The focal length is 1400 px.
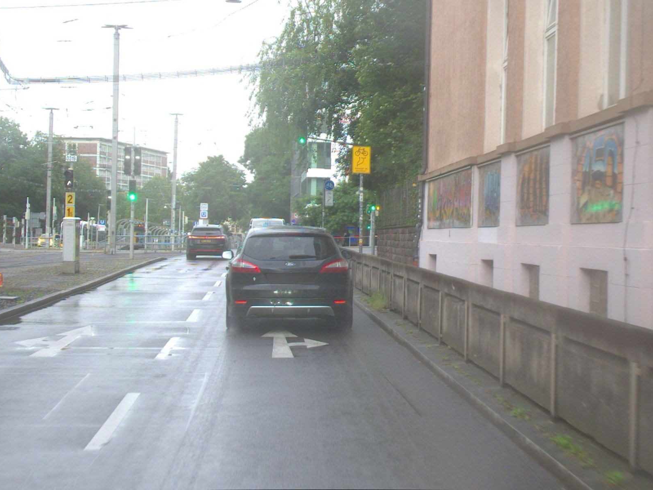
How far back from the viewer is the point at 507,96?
27.4 meters

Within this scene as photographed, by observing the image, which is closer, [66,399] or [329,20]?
[66,399]

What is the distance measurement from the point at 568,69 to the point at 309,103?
2933 centimetres

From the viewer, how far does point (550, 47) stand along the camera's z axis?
23.2 meters

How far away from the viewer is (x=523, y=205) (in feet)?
76.8

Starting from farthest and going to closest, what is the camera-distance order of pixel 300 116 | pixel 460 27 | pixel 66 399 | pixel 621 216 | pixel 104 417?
1. pixel 300 116
2. pixel 460 27
3. pixel 621 216
4. pixel 66 399
5. pixel 104 417

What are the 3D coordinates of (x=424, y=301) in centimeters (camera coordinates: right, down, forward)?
(135, 77, 1918)

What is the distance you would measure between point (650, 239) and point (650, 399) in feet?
25.8

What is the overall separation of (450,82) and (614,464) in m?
26.7

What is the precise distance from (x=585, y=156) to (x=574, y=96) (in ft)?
3.33

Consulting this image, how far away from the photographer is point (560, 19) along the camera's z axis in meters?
23.2

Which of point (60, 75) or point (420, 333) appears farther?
point (60, 75)

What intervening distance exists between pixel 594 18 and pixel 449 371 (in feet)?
24.4

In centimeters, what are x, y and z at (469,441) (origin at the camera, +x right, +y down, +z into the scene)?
(99, 136, 975)

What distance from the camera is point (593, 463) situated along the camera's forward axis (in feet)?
27.2

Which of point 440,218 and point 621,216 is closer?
point 621,216

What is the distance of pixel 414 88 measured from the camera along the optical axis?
141ft

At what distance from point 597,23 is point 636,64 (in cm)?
127

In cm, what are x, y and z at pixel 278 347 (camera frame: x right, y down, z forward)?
(-59, 126, 1726)

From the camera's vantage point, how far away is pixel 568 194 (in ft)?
64.9

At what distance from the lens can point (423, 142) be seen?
1689 inches

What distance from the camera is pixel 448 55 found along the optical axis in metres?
34.8

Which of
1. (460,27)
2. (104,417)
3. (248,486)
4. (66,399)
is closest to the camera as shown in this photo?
(248,486)
